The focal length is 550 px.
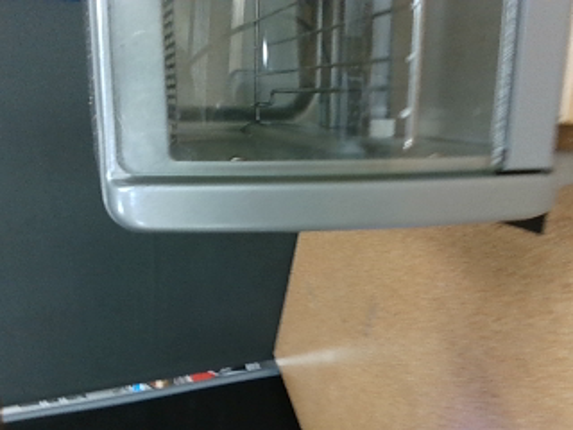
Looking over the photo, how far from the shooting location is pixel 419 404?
0.466 m

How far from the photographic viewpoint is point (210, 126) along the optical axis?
403mm

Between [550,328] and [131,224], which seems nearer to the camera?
[131,224]

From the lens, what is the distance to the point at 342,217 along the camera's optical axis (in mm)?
208

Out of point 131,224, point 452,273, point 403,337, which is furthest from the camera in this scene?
point 403,337

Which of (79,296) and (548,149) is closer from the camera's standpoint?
(548,149)

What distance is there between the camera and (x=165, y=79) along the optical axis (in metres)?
0.195

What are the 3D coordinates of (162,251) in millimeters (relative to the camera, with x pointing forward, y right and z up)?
(676, -165, -47)

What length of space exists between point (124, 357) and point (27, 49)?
412 millimetres

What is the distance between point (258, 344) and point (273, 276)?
0.125m

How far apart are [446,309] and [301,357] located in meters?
0.348

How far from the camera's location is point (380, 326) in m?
0.523

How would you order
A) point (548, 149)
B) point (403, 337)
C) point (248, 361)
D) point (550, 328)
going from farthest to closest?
1. point (248, 361)
2. point (403, 337)
3. point (550, 328)
4. point (548, 149)

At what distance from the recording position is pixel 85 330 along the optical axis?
2.298 feet

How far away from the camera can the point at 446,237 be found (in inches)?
16.41

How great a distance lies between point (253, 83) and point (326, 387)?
15.67 inches

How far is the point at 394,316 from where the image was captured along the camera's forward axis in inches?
19.55

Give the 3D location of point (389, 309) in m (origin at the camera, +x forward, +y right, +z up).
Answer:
(0.505, 0.086, -0.088)

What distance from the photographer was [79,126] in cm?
57.4

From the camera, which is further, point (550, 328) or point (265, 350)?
point (265, 350)

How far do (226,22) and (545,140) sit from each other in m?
0.253

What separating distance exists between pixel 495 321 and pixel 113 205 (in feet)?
0.899

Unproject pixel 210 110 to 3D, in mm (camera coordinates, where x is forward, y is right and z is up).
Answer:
(404, -63, 77)
